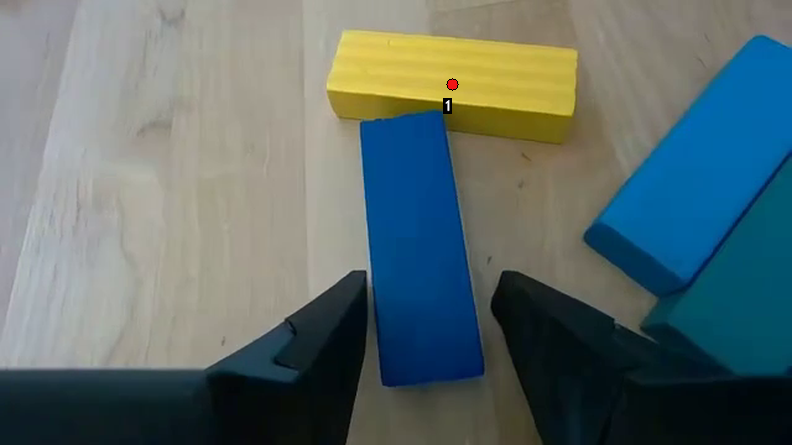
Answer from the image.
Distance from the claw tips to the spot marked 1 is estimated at 56 mm.
